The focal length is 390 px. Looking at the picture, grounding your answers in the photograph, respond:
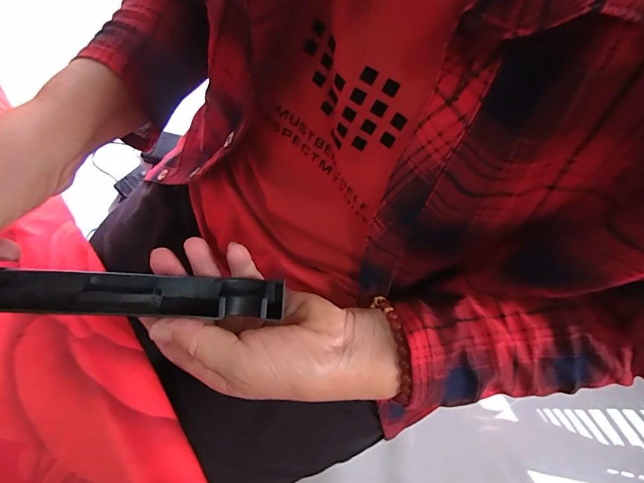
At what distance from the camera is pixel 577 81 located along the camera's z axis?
129 mm

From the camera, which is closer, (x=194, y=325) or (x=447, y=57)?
(x=447, y=57)

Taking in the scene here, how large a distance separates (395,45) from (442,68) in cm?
2.5

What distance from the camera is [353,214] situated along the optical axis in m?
0.26

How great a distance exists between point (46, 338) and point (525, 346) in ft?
1.13

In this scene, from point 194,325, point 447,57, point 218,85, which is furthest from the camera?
point 218,85

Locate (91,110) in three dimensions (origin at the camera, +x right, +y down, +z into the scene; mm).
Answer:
(-145, -82, 238)

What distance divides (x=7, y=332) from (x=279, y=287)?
0.746 feet

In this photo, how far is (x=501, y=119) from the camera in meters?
0.15

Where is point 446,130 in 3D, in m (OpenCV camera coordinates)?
(0.054, -0.048, 0.175)

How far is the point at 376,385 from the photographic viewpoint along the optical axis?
0.24 metres

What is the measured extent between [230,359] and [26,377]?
0.20 meters

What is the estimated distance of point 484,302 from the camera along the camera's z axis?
25.9 centimetres

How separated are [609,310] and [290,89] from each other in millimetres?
224

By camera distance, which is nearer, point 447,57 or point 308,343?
point 447,57

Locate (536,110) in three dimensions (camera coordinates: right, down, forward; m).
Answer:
(0.074, -0.045, 0.141)

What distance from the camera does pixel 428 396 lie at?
23.8cm

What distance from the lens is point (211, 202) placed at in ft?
1.15

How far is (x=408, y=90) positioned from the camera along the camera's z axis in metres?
0.19

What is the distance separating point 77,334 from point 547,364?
0.34 m

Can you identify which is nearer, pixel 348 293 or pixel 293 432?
pixel 348 293

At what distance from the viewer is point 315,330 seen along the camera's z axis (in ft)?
0.78

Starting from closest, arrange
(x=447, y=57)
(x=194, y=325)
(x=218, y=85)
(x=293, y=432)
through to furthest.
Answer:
(x=447, y=57)
(x=194, y=325)
(x=218, y=85)
(x=293, y=432)
